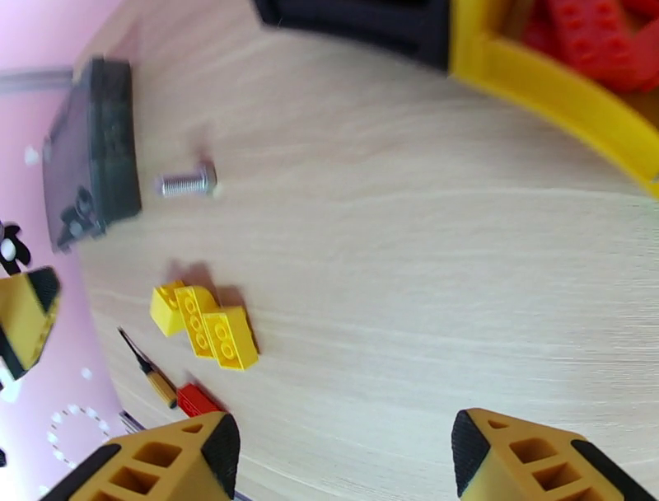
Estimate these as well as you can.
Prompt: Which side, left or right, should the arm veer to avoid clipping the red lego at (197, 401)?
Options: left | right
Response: right

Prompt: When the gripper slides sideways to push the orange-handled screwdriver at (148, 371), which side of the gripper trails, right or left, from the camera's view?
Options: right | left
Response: right

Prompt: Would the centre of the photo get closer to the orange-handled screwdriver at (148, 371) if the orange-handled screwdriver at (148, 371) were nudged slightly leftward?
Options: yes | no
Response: no

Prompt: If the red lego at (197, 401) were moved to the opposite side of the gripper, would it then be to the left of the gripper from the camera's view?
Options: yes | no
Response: no

